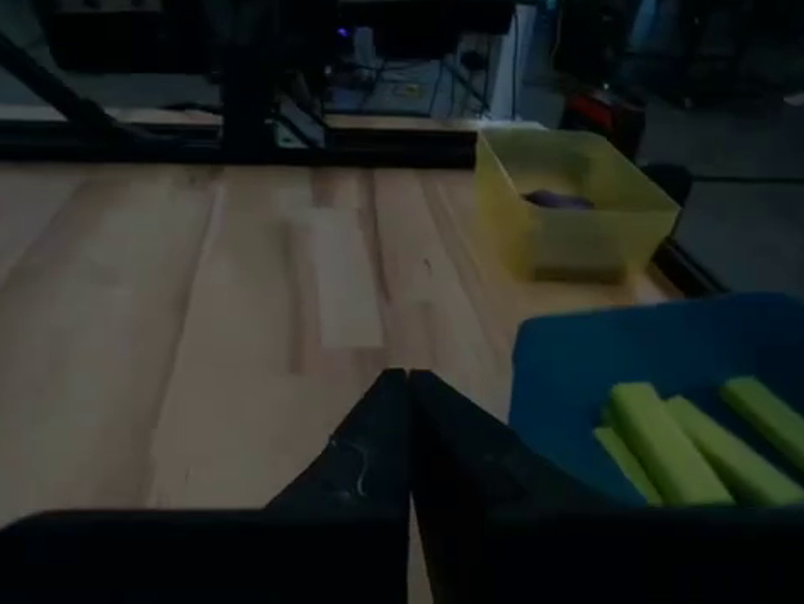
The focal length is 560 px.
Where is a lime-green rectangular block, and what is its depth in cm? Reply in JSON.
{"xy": [685, 482], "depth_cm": 25.7}
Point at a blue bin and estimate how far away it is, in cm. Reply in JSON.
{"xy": [682, 346], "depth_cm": 32.6}
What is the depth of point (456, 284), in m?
0.437
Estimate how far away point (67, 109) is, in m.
0.570
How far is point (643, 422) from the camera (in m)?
0.284
